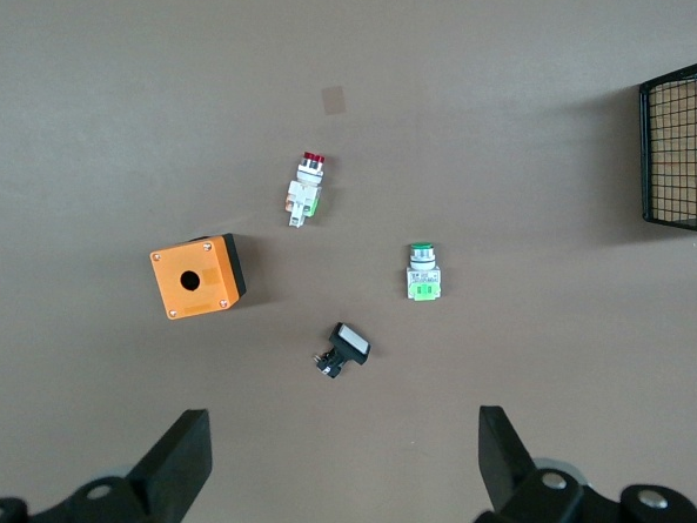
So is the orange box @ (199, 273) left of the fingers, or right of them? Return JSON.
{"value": "left"}
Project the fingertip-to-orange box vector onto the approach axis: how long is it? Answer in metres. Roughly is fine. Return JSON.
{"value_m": 0.32}
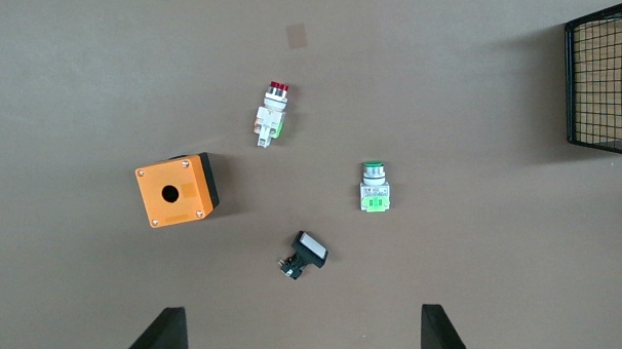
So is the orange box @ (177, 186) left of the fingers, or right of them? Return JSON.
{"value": "left"}
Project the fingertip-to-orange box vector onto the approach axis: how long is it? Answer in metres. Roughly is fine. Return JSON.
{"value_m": 0.32}
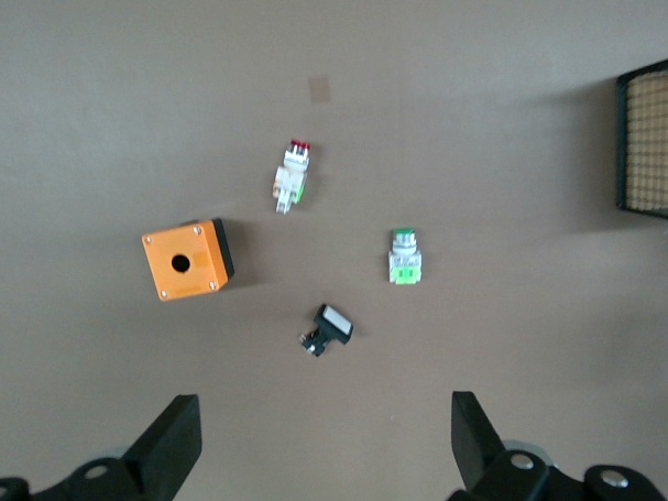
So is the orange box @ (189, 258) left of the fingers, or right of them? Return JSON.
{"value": "left"}
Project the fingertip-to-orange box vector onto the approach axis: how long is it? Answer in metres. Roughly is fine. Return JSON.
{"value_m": 0.31}
